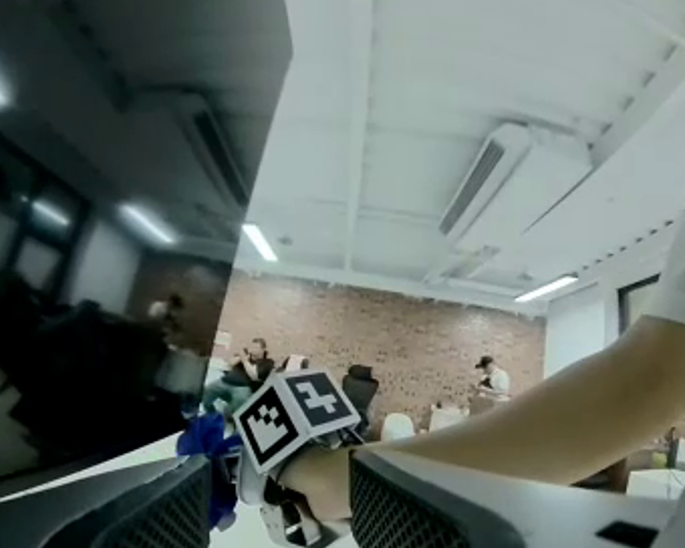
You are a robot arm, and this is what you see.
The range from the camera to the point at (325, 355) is 431.8 cm.
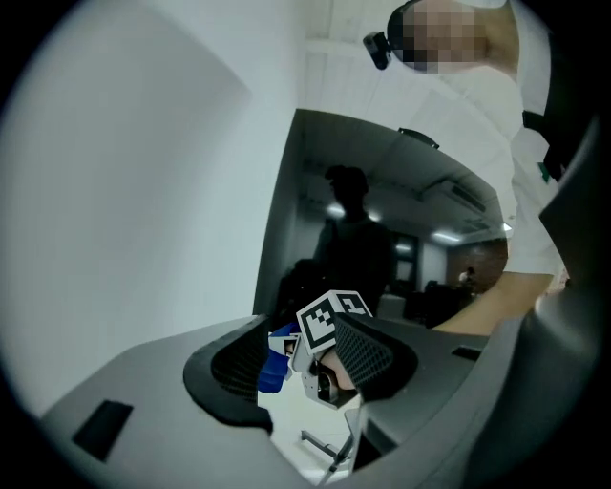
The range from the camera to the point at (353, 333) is 7.9 cm.
